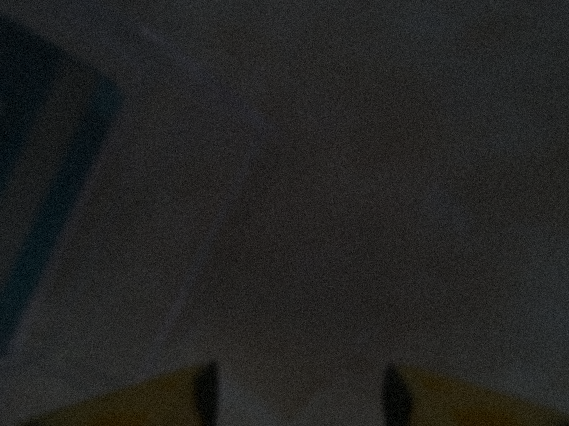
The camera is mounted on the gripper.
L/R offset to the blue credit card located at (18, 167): 0.068 meters left.
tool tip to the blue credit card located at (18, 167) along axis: 0.023 meters.
